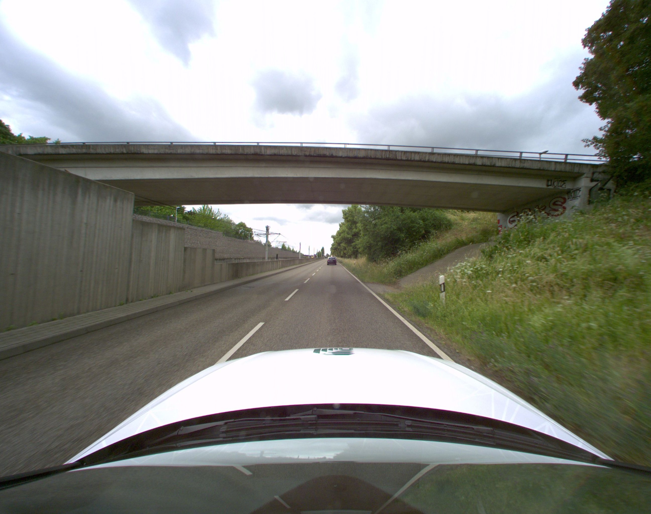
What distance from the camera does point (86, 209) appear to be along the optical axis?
236 inches

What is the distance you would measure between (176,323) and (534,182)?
1441cm

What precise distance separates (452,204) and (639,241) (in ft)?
29.7

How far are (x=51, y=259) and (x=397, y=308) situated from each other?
8.34 m

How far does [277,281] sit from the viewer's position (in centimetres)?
1557

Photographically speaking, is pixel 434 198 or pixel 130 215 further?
pixel 434 198

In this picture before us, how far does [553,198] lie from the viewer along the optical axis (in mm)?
11629

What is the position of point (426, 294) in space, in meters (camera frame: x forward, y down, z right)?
(7.13, 1.12, 2.81)

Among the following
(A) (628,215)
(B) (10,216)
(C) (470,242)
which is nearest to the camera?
(B) (10,216)

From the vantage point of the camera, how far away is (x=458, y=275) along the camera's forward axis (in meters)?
7.36

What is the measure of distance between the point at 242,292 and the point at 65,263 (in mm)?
5903

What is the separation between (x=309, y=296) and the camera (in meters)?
9.38

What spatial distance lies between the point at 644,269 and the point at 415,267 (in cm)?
1161

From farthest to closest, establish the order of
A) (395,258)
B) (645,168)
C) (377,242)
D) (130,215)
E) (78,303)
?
(377,242) > (395,258) > (645,168) > (130,215) > (78,303)

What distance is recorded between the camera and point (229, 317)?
624 cm

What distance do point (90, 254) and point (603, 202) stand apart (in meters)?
18.0

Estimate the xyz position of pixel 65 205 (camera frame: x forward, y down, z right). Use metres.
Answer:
(5.51, -1.13, -5.99)

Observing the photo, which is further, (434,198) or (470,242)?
(470,242)

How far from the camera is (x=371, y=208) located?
75.5 feet

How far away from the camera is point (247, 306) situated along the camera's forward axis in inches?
304

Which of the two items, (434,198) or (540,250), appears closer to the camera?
(540,250)

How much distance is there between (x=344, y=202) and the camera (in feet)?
49.0

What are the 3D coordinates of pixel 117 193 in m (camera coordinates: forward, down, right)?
(6.83, -1.72, -5.97)
